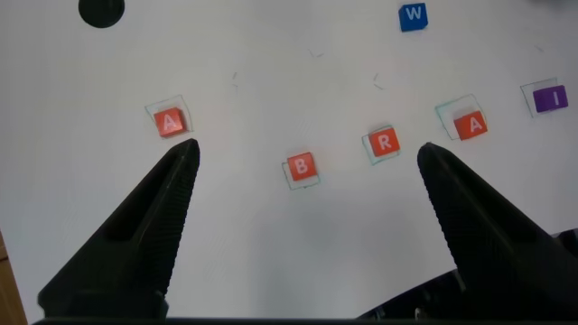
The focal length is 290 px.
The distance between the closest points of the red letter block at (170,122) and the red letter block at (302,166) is 13.2 cm.
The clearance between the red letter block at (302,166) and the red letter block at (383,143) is 7.5 cm.
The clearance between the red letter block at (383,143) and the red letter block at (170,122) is 23.0 cm.
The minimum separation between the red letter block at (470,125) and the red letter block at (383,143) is 8.1 cm.
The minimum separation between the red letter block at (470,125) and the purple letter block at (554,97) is 8.2 cm.
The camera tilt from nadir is 4 degrees.
